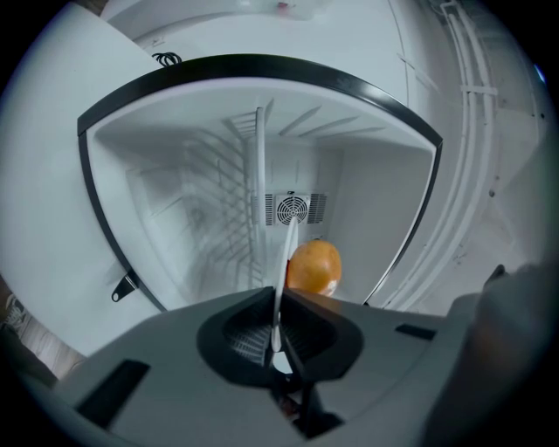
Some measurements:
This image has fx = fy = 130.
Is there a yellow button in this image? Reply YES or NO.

NO

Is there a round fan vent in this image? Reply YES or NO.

YES

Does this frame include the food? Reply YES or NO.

YES

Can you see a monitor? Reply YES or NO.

NO

